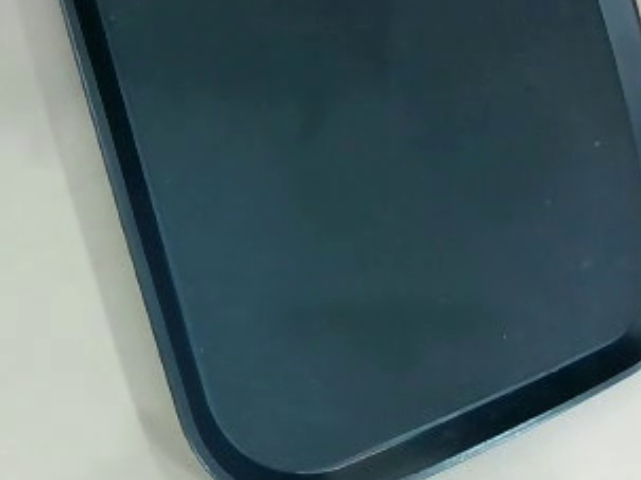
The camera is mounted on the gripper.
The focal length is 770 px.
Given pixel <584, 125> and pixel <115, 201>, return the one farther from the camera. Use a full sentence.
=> Of the pair pixel <584, 125> and pixel <115, 201>, the one farther out is pixel <584, 125>.
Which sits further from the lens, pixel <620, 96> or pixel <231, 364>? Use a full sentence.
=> Between pixel <231, 364> and pixel <620, 96>, the object deeper in the scene is pixel <620, 96>.
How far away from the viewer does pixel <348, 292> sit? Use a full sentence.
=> The distance between the camera and pixel <348, 292> comes out to 29.4 cm.
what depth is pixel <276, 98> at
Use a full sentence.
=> The range from the camera to pixel <276, 98> is 28.3 cm.
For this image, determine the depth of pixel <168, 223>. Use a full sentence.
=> From the look of it, pixel <168, 223> is 26.6 cm from the camera.
